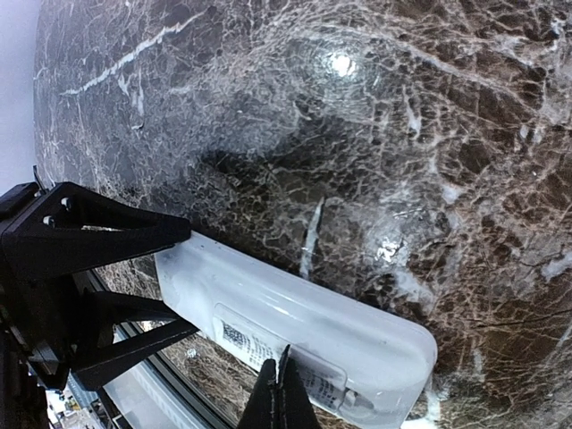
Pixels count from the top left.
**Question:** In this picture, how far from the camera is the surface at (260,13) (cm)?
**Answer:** 9.4

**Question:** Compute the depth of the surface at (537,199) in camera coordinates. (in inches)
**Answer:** 2.3

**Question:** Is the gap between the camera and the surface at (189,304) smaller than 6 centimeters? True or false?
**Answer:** false

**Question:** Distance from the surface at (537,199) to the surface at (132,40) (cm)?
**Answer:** 20.5

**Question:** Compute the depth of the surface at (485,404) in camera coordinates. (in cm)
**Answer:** 7.4

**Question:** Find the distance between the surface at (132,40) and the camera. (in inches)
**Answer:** 5.9

